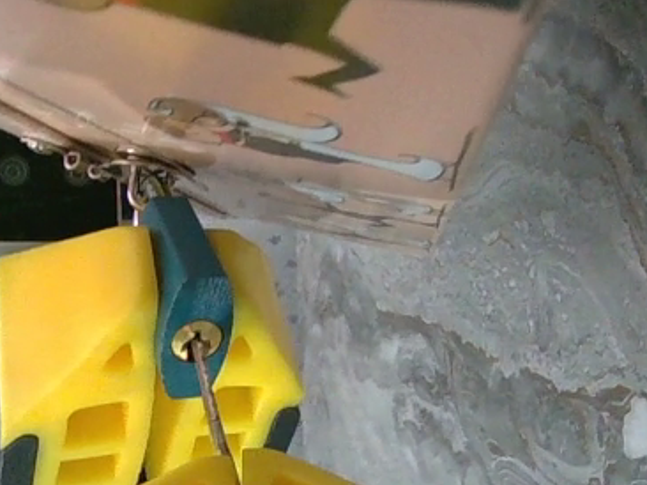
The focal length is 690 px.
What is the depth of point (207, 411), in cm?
10.3
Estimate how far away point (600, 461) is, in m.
0.207
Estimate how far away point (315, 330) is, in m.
0.635
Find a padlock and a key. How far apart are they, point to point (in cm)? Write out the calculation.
Padlock: at (190, 291), depth ~ 9.8 cm
Key: at (214, 418), depth ~ 10.2 cm
Difference across the image ~ 1.9 cm
Depth difference = 10.2 - 9.8 = 0.4 cm
Distance = sqrt(difference across the image**2 + depth difference**2) = sqrt(1.9**2 + 0.4**2) = 1.9 cm
